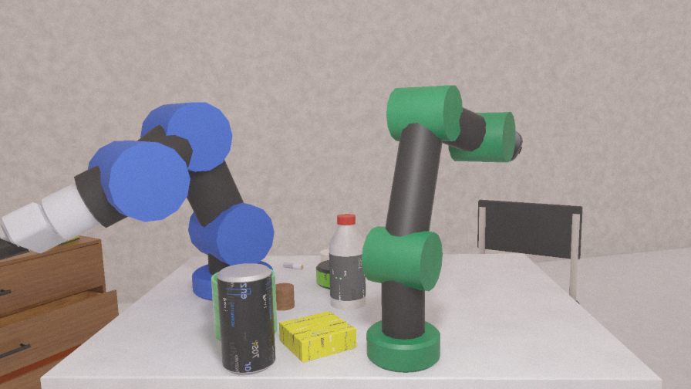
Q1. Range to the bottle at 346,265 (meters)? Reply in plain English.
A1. From where the picture was taken, the bottle at 346,265 is about 0.816 m away.

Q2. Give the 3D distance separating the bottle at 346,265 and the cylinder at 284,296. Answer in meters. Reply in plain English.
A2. Measured in 3D, the distance from the bottle at 346,265 to the cylinder at 284,296 is 0.111 m.

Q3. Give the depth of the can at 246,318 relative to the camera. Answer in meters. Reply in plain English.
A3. Judging by eye, the can at 246,318 is 0.612 m from the camera.

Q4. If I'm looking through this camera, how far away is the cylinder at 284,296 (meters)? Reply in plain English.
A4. Seen from the camera, the cylinder at 284,296 lies at a depth of 0.828 m.

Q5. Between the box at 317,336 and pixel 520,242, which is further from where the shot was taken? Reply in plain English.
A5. In this photo, of pixel 520,242 and the box at 317,336, the more distant one is pixel 520,242.

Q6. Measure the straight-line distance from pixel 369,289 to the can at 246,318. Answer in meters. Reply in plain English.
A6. As the crow flies, pixel 369,289 to the can at 246,318 is 0.351 m.

